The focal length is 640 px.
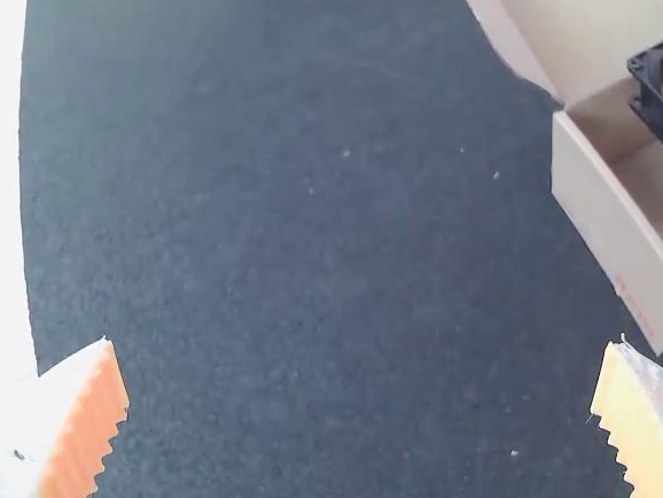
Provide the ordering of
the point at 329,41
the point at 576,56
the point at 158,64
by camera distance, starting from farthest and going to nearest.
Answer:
the point at 158,64, the point at 329,41, the point at 576,56

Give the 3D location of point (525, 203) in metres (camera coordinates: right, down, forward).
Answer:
(0.122, -0.029, 0.384)

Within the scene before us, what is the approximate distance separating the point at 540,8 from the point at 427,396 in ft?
0.752

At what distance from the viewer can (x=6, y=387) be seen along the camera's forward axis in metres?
0.446

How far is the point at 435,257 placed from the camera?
1.266ft

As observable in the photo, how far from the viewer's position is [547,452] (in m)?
0.318

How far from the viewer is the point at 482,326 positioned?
360 mm

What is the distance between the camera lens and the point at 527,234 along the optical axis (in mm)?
375

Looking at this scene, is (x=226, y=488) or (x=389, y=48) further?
(x=389, y=48)

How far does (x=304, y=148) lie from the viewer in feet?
1.469

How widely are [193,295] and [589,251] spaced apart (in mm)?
260

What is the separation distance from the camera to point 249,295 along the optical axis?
1.348ft

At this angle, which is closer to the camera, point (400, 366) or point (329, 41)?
point (400, 366)

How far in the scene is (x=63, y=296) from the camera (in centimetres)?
45.7

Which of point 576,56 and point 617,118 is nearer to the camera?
point 576,56

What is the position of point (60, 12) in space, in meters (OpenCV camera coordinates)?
(-0.336, -0.288, 0.650)

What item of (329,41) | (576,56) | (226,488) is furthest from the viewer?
(329,41)

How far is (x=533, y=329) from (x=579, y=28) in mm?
176

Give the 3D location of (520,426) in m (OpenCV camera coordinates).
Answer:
(0.105, 0.099, 0.329)

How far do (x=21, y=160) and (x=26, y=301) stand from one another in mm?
159

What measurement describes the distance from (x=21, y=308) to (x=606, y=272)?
1.463ft

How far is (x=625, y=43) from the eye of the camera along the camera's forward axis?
298mm

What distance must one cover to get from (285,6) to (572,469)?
43.6cm
